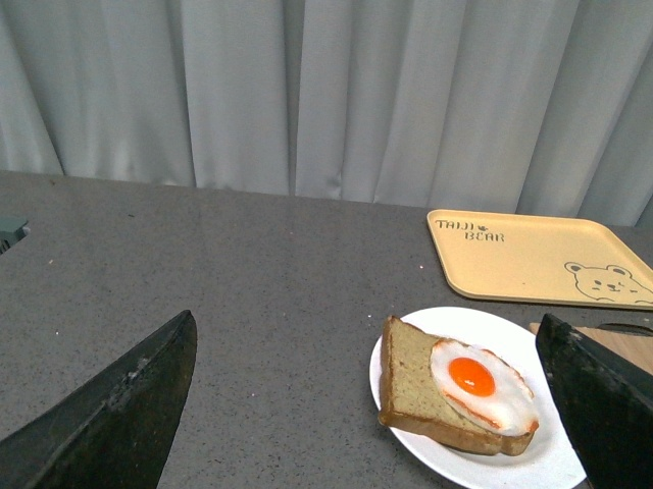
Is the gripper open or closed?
The gripper is open.

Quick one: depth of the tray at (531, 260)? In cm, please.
roughly 61.3 cm

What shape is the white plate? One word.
Round

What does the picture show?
A gripper's two dark fingers reach over a dark grey table with a fried egg on a slice of bread on a white plate, a yellow tray with a bear drawing, and a grey curtain behind.

